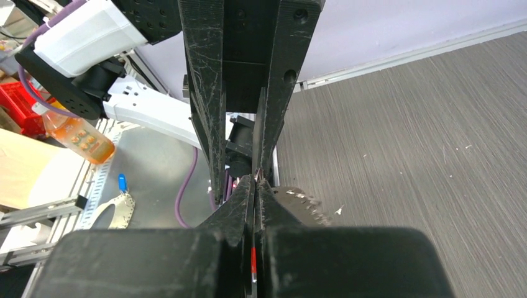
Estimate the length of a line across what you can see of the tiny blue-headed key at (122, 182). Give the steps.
Actual size: about 5.0 cm
Edges: (121, 173), (124, 193)
Size in the image = sqrt((124 - 121)^2 + (193 - 173)^2) = 20 px
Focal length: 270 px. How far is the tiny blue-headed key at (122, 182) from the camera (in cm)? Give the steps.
Distance = focal length * actual size / size in the image = 270 * 5.0 / 20 = 67.5 cm
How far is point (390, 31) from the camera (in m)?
0.636
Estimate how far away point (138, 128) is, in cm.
78.2
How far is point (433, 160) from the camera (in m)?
0.459
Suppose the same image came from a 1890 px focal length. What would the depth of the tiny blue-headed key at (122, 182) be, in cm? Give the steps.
Distance = focal length * actual size / size in the image = 1890 * 5.0 / 20 = 472.5 cm
